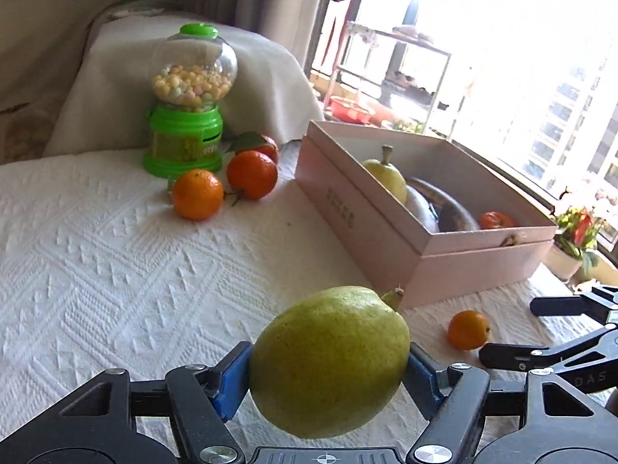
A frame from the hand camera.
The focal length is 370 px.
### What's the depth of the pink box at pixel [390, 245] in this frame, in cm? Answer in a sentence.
Along the camera's viewing axis, the pink box at pixel [390, 245] is 25.3 centimeters out.

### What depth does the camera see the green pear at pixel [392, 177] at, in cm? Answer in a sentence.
Relative to the camera, the green pear at pixel [392, 177] sits at a depth of 30.0 centimeters.

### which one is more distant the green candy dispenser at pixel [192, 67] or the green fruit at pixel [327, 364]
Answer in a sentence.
When the green candy dispenser at pixel [192, 67] and the green fruit at pixel [327, 364] are compared by camera distance, the farther is the green candy dispenser.

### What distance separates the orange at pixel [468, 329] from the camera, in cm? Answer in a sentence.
The range from the camera to the orange at pixel [468, 329] is 23.2 centimeters.

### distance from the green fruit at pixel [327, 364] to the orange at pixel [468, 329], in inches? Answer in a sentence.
A straight line from the green fruit at pixel [327, 364] to the orange at pixel [468, 329] would be 6.1 inches long.

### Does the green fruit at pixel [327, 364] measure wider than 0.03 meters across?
Yes.

